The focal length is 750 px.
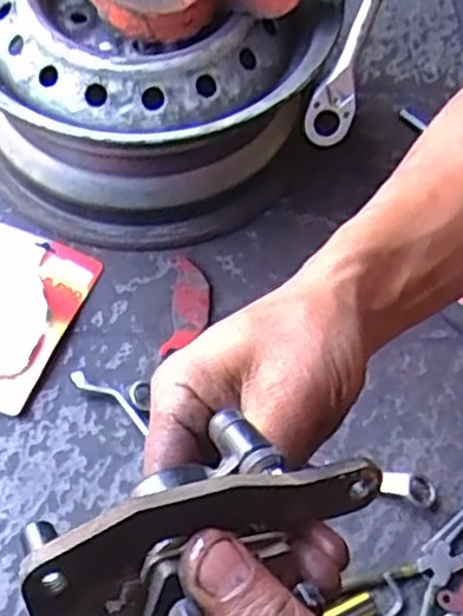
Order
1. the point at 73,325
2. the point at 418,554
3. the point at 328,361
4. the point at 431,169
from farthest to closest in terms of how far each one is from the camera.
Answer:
the point at 73,325, the point at 418,554, the point at 431,169, the point at 328,361

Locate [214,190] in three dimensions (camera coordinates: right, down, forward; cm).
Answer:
(-1.7, -10.8, 70.0)

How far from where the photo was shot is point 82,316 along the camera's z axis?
2.189 ft

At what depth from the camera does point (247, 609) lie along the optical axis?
205mm

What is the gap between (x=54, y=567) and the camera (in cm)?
19.7

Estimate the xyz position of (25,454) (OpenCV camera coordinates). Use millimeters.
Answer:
(-170, 122, 601)

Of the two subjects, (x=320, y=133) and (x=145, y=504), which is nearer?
(x=145, y=504)

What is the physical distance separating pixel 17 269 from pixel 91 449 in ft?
0.60

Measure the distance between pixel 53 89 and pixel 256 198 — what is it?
22.0 centimetres

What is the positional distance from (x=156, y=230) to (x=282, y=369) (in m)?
0.43

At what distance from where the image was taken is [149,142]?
1.954 feet

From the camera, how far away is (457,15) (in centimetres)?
89.8

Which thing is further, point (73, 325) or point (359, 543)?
point (73, 325)

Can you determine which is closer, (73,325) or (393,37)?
(73,325)

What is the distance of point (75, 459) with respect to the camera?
605mm

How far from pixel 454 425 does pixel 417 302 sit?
1.048ft

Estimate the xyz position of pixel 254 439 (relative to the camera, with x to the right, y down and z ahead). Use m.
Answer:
(0.007, 0.043, 0.246)

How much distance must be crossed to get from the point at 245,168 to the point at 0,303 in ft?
0.85

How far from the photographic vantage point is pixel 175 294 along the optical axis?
68.1 centimetres

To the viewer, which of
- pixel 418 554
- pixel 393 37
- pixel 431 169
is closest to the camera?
pixel 431 169

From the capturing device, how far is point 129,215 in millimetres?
692

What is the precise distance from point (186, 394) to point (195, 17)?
16.78 inches

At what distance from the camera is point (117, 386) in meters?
0.63
